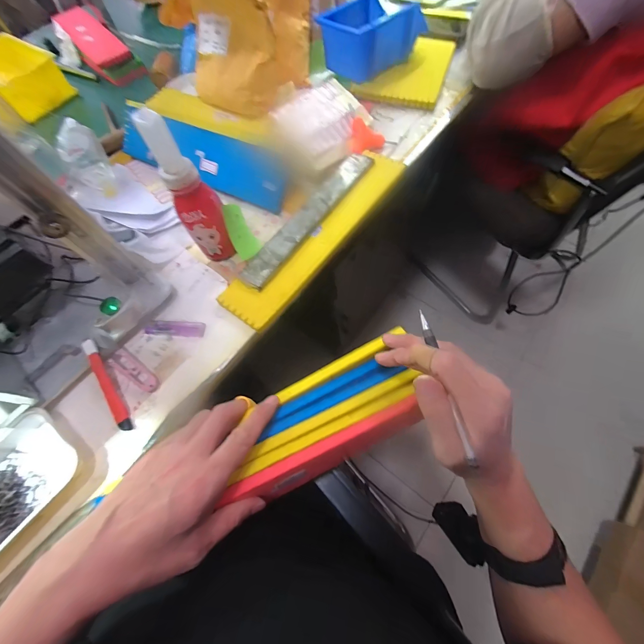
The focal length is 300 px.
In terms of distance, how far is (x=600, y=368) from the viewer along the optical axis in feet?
4.132

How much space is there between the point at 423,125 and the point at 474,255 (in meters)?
0.648

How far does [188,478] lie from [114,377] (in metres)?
0.208

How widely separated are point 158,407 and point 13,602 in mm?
177

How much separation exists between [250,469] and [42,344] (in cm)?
33.1

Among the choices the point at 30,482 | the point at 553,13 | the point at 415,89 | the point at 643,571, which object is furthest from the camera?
the point at 643,571

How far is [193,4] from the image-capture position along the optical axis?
1.478 feet

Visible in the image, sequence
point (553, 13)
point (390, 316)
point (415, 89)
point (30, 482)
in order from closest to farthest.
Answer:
1. point (30, 482)
2. point (553, 13)
3. point (415, 89)
4. point (390, 316)

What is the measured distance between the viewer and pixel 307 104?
1.497ft

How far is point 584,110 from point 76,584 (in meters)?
0.844

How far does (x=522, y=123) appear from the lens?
0.576 metres

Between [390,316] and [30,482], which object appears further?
[390,316]

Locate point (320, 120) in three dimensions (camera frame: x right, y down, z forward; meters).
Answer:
(-0.003, -0.311, 0.460)

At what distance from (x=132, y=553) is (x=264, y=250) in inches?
13.04

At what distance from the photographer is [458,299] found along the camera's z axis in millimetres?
1092

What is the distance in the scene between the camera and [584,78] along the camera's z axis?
475 mm

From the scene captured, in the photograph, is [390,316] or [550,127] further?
[390,316]

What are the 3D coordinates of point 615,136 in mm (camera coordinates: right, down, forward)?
(450, -283, 456)

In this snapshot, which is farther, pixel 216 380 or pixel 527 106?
pixel 527 106

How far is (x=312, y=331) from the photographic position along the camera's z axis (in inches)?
30.16

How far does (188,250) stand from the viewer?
17.51 inches

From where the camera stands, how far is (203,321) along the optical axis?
393mm

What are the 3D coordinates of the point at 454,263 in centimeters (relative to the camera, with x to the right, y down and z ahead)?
(47.8, -21.1, 107.3)
